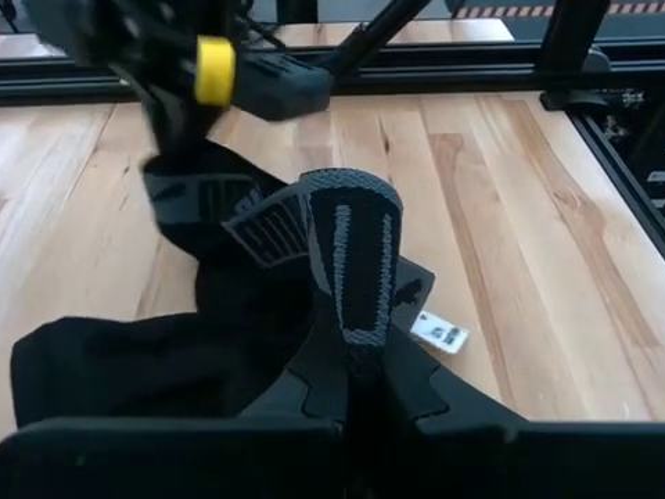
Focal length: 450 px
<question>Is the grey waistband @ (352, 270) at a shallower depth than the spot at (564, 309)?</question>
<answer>yes</answer>
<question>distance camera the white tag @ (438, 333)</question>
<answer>It's about 0.280 meters away.</answer>
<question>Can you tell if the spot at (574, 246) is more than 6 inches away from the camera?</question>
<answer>yes</answer>
